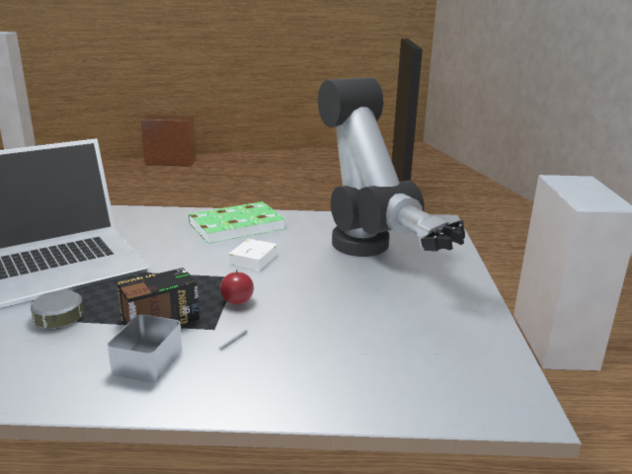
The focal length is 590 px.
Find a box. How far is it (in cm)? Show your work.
Location: (160, 296)
Opposite edges: (119, 303), (197, 294)
Size in the image = sqrt((197 - 119)^2 + (303 - 294)^2) = 79 px
Real size ≈ 13.1 cm
Distance from the camera = focal length * real size / size in the image = 590 * 13.1 / 79 = 97.8 cm
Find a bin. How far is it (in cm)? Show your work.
Location: (145, 340)
Opposite edges: (108, 342), (178, 353)
Size in the image = sqrt((178 - 108)^2 + (353 - 342)^2) = 71 px
Real size ≈ 11.0 cm
Distance from the camera = focal length * real size / size in the image = 590 * 11.0 / 71 = 91.4 cm
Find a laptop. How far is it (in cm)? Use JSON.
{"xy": [57, 223], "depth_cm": 134.1}
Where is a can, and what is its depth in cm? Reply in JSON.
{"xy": [56, 309], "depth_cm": 102.7}
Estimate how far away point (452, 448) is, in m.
0.818
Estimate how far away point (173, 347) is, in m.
0.950
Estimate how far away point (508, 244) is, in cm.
309.3
